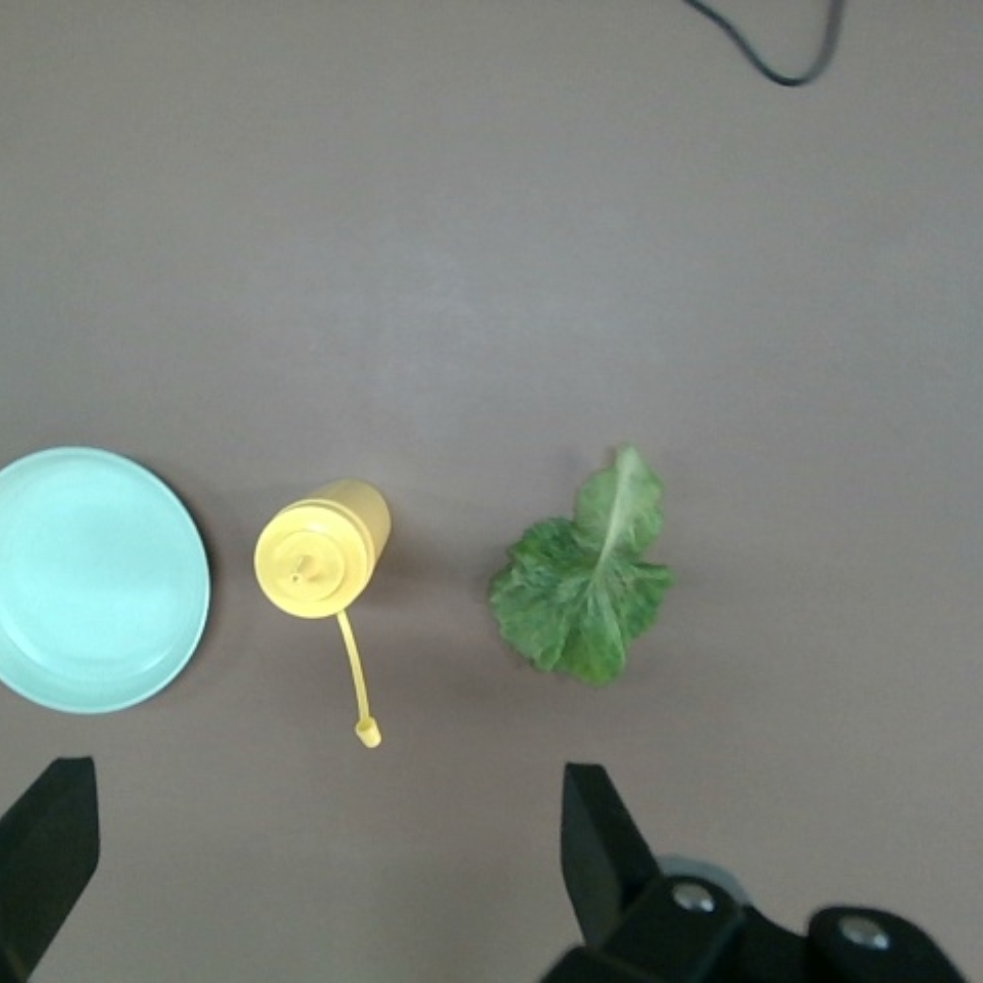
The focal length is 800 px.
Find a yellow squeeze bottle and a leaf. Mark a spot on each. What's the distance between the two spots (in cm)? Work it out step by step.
Yellow squeeze bottle: pixel (318, 551), depth ≈ 41.7 cm
Leaf: pixel (574, 594), depth ≈ 56.2 cm
Gap in the image plane ≈ 17.3 cm
Depth gap = 56.2 − 41.7 = 14.5 cm
Distance = √(gap in the image plane² + depth gap²) = √(17.3² + 14.5²) = 22.6 cm
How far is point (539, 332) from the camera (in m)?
0.564
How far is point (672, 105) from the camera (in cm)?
54.3
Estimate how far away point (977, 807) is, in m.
0.566
